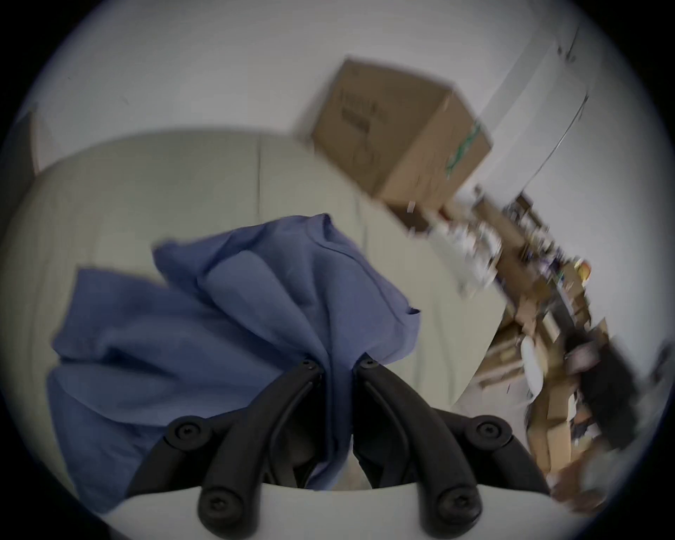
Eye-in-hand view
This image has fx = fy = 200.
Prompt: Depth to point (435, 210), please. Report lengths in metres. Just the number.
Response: 0.919

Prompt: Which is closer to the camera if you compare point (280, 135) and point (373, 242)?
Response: point (373, 242)

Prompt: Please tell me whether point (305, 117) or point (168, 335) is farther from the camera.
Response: point (305, 117)

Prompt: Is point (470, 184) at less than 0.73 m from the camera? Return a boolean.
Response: False

